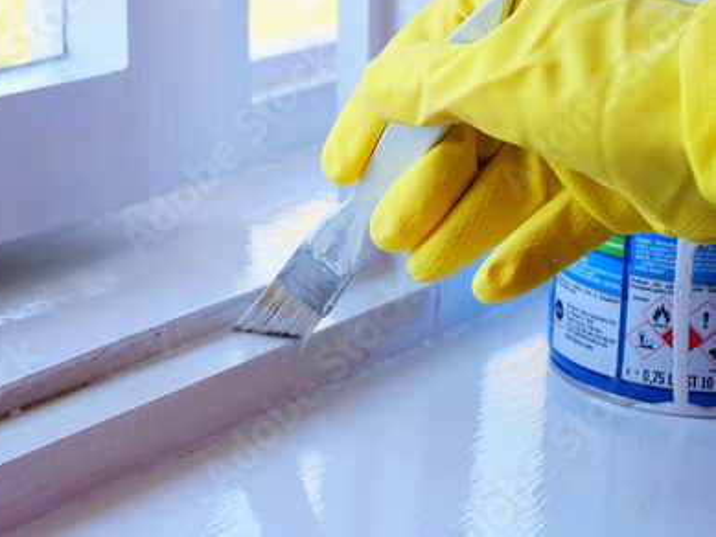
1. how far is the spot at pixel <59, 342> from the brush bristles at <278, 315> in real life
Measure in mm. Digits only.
94
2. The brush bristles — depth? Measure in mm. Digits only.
727
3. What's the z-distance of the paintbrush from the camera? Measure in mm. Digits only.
674
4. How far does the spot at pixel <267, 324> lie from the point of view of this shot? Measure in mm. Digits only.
733
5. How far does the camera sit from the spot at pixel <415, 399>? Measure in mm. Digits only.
744
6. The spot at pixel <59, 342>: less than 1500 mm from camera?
Yes
